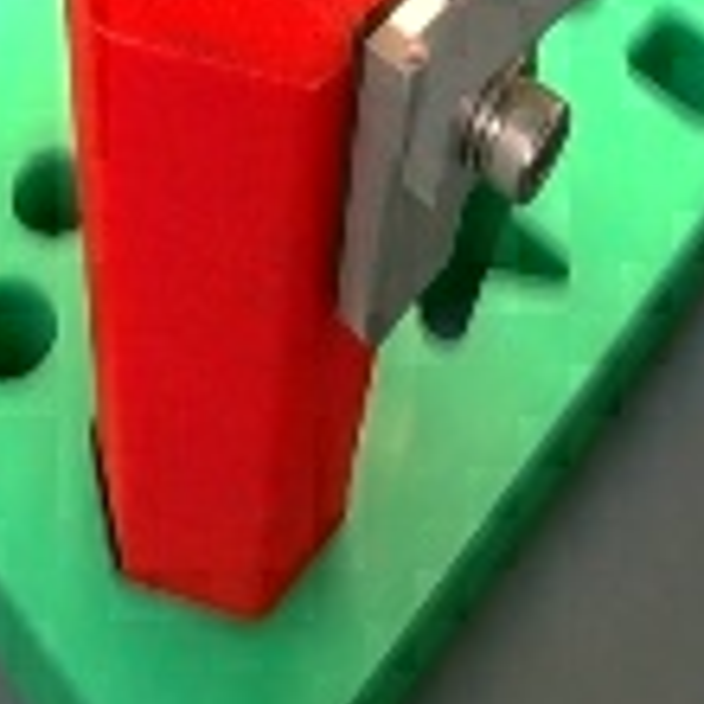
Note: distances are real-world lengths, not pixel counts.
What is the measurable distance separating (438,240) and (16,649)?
0.389 feet

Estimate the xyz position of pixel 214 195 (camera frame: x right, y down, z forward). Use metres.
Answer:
(-0.017, -0.015, 0.123)

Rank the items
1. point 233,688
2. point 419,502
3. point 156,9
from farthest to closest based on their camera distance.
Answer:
point 419,502 → point 233,688 → point 156,9

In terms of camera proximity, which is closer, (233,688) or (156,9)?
(156,9)

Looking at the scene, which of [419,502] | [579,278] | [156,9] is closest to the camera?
[156,9]

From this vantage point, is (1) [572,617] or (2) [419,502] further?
(1) [572,617]

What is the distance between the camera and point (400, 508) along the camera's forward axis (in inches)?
7.97

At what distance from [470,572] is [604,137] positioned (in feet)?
0.306

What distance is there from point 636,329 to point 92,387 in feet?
0.419

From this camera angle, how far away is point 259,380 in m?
0.140

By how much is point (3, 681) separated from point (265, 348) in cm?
12.2

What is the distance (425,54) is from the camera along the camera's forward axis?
113mm

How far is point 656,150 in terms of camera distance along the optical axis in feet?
0.861

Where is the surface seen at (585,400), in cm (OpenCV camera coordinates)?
(5.0, 0.8, 23.0)

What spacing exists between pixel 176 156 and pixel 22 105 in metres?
0.137

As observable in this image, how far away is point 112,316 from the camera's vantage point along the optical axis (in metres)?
0.139

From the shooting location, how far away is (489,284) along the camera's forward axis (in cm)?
23.3

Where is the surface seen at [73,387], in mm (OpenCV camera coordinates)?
(-59, 6, 204)

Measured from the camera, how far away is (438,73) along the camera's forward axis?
11.5 centimetres

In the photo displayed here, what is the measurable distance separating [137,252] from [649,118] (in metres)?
0.174

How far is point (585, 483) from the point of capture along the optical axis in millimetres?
272

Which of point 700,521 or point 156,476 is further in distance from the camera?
point 700,521

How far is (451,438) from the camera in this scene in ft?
0.696
